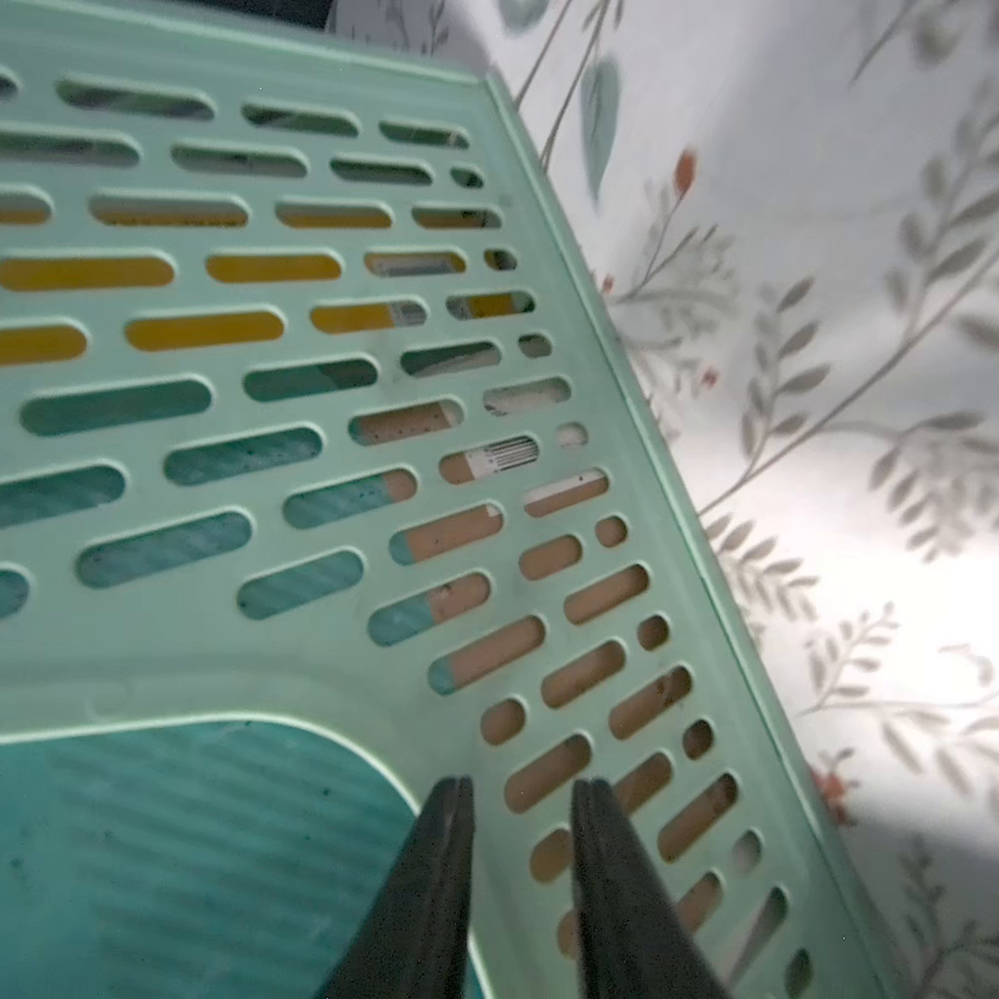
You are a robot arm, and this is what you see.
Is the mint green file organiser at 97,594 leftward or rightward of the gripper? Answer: Left
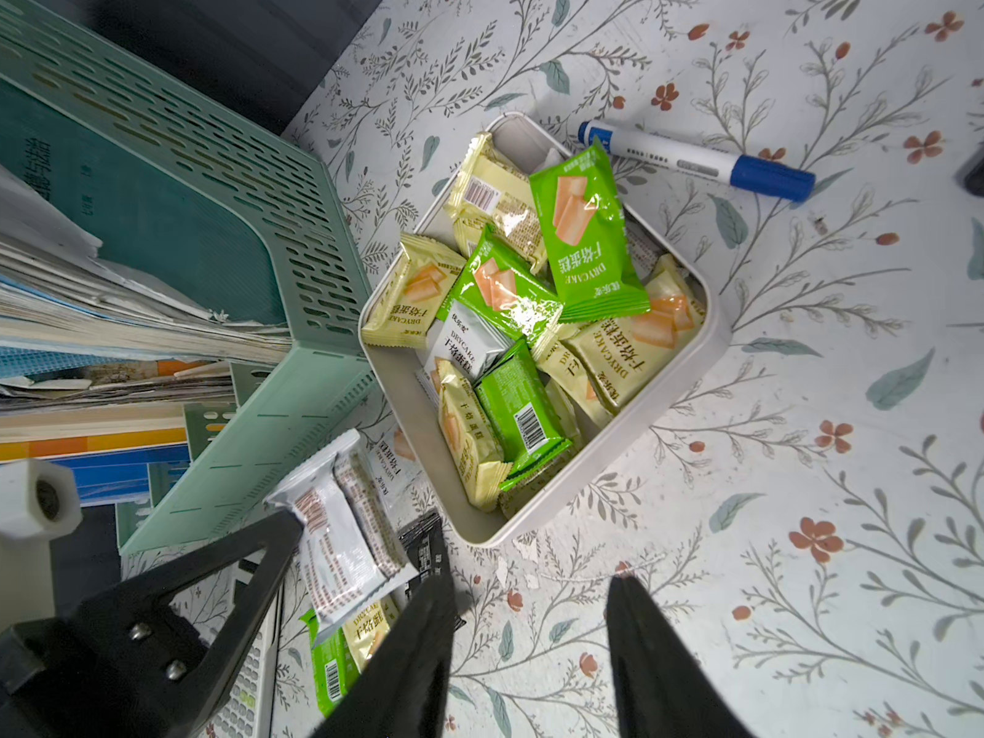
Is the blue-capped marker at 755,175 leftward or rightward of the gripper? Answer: Right
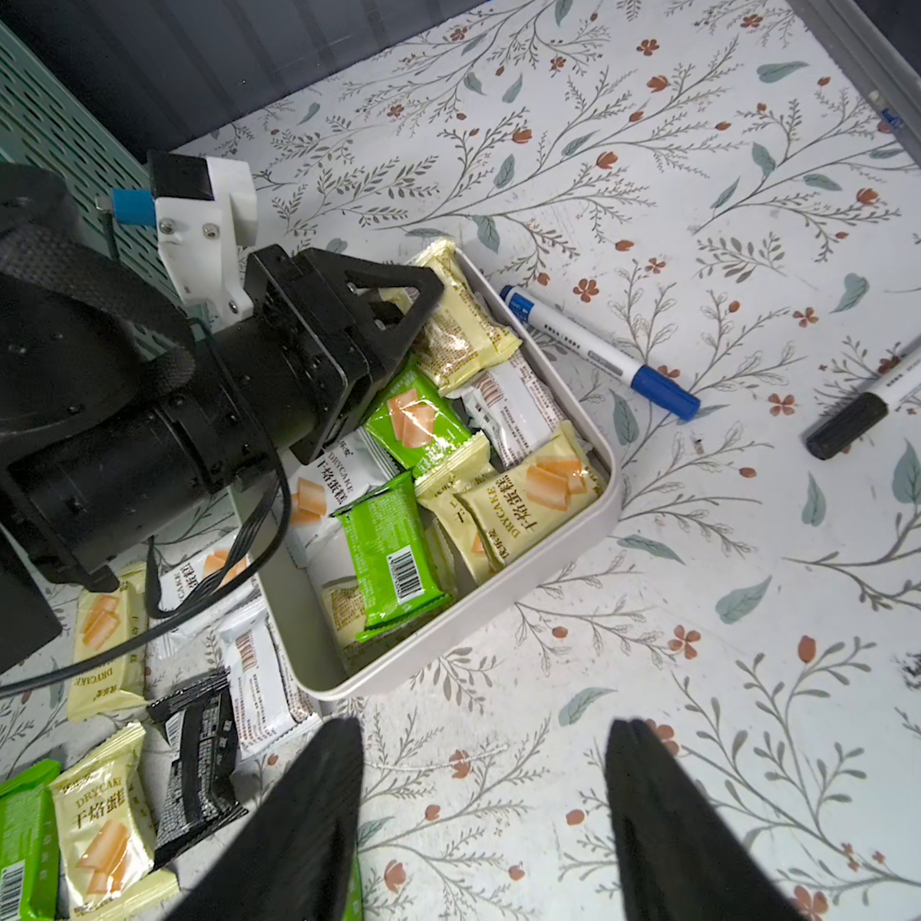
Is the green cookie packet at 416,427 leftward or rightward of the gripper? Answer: Left
